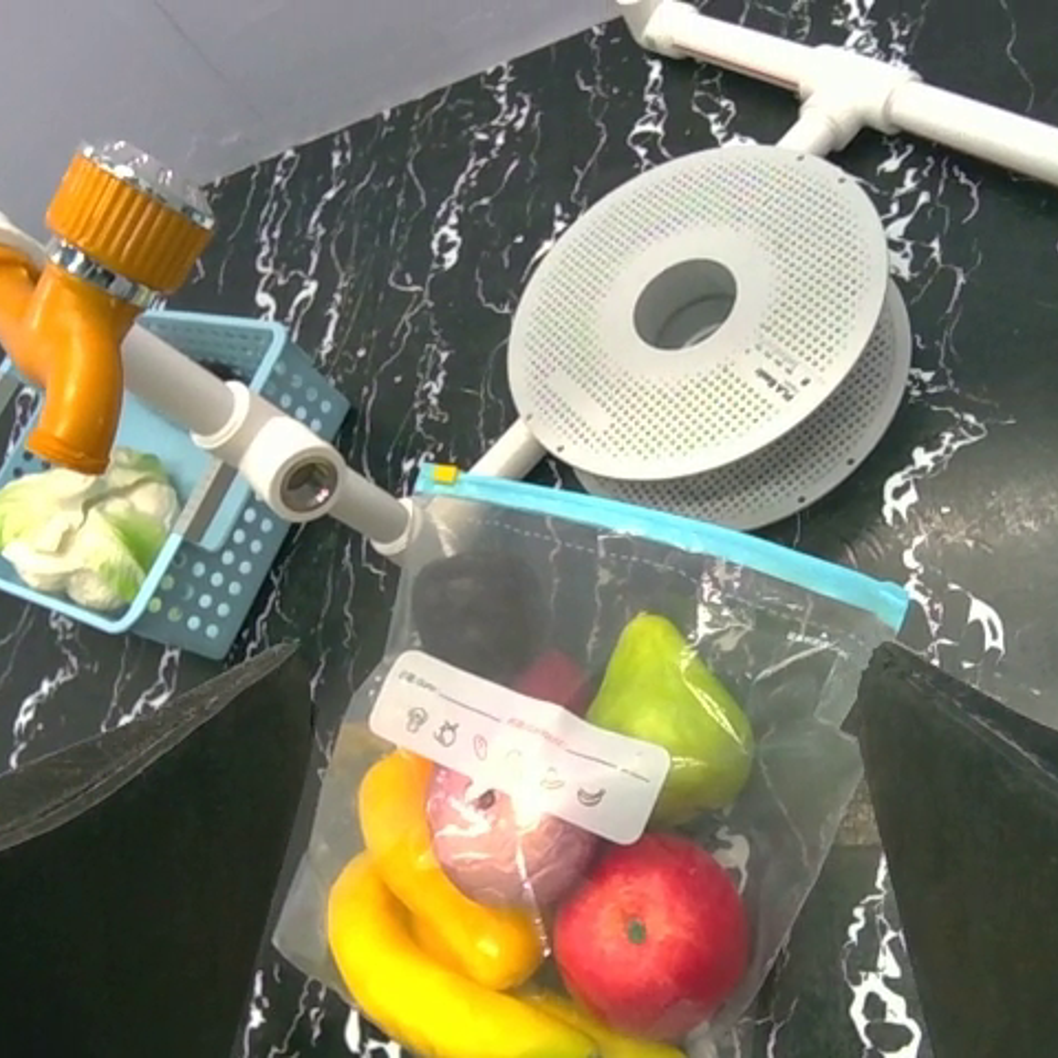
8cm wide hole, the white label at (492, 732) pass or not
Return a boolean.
true
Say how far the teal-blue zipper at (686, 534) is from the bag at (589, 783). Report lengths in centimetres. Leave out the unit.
12
